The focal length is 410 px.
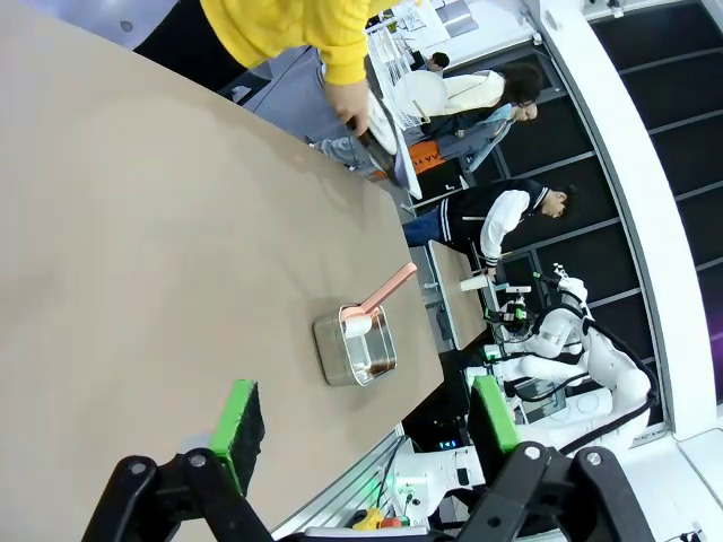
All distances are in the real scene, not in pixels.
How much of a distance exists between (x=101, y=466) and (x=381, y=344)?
1.790ft

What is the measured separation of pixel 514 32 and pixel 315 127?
2.617m

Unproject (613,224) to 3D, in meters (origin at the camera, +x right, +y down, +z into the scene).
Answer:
(2.679, -0.563, 3.749)

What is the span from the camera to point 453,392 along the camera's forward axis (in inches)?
79.32

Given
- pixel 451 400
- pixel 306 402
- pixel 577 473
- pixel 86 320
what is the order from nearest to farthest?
pixel 577 473 < pixel 86 320 < pixel 306 402 < pixel 451 400

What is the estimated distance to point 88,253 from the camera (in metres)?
0.310

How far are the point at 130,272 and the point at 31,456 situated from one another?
0.647ft

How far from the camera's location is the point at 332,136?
353.2 centimetres

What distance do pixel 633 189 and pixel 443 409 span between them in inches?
125.48

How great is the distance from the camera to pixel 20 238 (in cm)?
24.8

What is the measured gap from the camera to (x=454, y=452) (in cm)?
98.7

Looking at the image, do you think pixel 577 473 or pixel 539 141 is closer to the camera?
pixel 577 473

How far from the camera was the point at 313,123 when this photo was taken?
3.230 m

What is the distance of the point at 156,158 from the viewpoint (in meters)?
0.416

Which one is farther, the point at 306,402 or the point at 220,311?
the point at 306,402

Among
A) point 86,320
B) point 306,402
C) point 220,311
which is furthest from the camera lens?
point 306,402

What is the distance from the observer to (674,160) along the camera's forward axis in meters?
3.278

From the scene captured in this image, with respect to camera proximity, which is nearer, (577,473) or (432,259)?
(577,473)

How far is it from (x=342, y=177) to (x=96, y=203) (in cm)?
64.6

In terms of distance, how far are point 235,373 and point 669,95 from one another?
489.5cm

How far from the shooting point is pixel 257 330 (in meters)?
0.500

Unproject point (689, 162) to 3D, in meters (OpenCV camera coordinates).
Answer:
(3.471, -1.217, 3.208)

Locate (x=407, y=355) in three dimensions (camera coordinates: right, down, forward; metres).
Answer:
(0.110, 0.183, 0.950)
